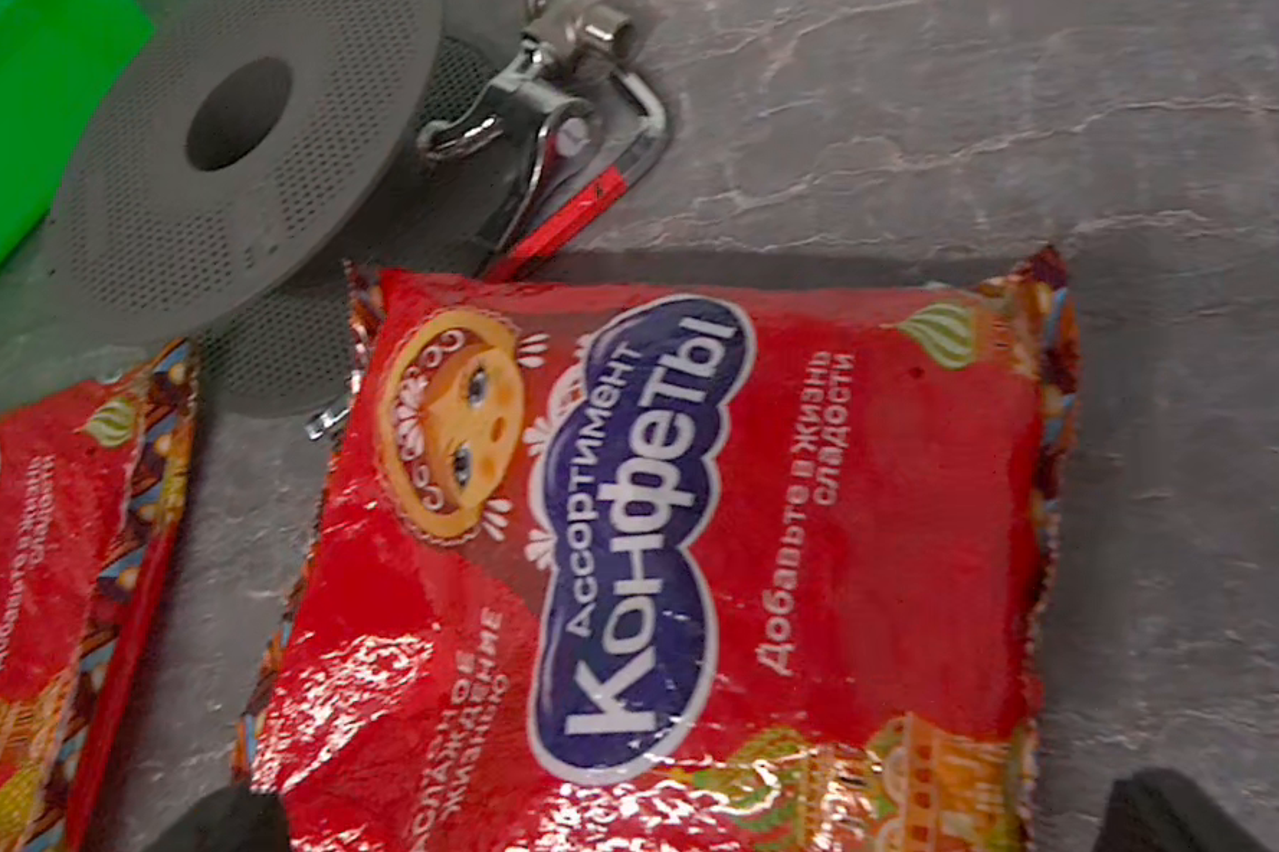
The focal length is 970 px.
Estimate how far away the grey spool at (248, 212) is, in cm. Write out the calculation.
Real span ≈ 16.2 cm
Edge pixels: (114, 336), (442, 37)
Apparent span = √((442 − 114)² + (336 − 37)²) = 444 px
Distance = focal length × real span / apparent span = 970 × 16.2 / 444 = 35.4 cm
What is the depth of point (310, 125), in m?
0.372
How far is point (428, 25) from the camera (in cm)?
37.1
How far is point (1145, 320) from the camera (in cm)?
27.8
